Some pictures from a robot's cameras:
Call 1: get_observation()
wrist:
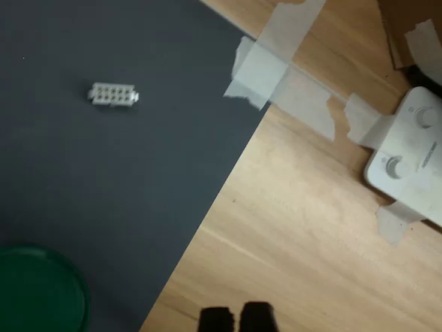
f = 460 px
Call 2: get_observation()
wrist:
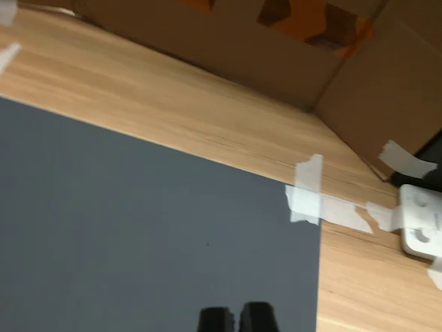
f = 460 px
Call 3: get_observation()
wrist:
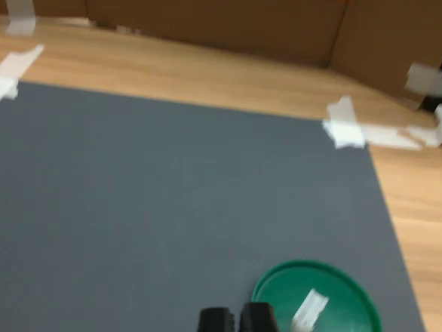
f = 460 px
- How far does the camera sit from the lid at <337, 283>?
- Its depth is about 334 mm.
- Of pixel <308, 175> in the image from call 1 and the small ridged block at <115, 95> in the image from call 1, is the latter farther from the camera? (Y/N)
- N.
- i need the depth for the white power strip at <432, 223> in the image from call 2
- That's 496 mm.
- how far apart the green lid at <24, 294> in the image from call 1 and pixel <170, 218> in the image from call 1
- Roughly 106 mm in a straight line.
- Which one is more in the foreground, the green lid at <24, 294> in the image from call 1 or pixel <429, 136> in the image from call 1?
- It's the green lid at <24, 294> in the image from call 1.
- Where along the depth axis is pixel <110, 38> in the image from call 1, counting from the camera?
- I'd estimate 308 mm.
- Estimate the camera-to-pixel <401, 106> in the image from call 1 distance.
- 351 mm or so.
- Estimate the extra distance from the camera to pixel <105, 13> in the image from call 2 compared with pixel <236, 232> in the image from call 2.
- Close to 92 mm.
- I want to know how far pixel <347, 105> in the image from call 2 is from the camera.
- Approximately 525 mm.
